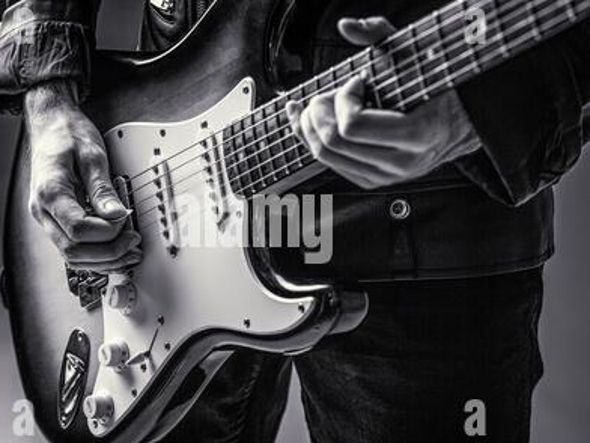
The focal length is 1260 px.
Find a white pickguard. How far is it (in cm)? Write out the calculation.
Position in the image: (188, 271)
Endpoints: (110, 431), (197, 118)
Apparent size = √((197 - 110)² + (431 - 118)²) = 325 px
Physical size ≈ 27.2 cm
Depth = focal length × physical size / apparent size = 1260 × 27.2 / 325 = 105.5 cm
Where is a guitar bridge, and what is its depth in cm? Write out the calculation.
Position in the image: (86, 287)
Endpoints: (66, 265), (100, 305)
Apparent size = √((100 - 66)² + (305 - 265)²) = 52 px
Physical size ≈ 4.7 cm
Depth = focal length × physical size / apparent size = 1260 × 4.7 / 52 = 113.9 cm
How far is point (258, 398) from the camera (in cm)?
115.6
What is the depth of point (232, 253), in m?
1.006
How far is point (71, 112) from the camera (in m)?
1.145
